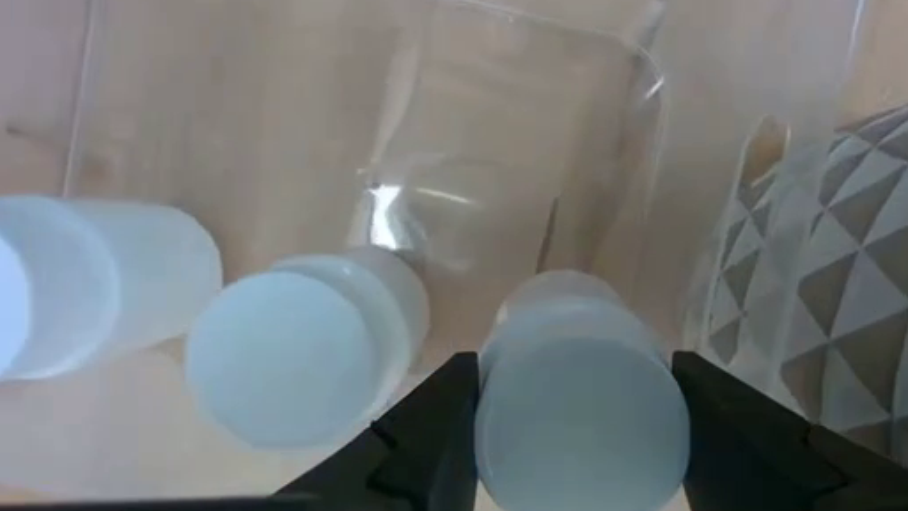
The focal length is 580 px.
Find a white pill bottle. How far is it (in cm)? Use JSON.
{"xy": [580, 428], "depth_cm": 9.0}
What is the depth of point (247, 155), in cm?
17.7
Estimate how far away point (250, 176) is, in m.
0.178
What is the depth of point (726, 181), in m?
0.186
